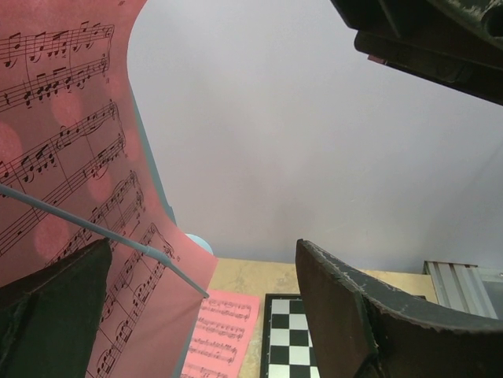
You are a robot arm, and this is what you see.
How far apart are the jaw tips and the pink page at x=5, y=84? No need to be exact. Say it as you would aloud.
Ten centimetres.
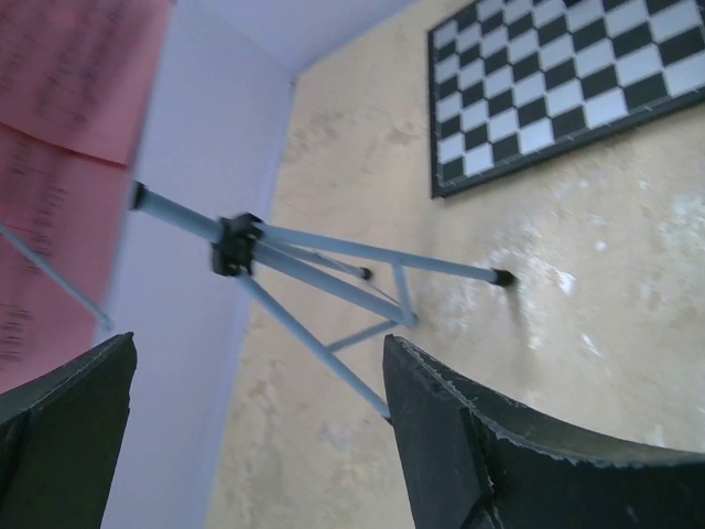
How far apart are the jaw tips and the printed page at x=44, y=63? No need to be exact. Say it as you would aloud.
Twenty-seven centimetres.
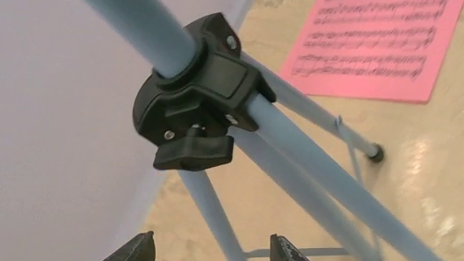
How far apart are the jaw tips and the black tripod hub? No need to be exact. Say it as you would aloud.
Five centimetres.
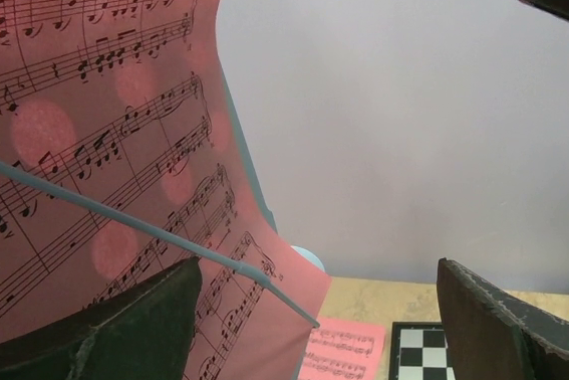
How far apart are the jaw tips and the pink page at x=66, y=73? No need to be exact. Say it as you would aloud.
Ten centimetres.
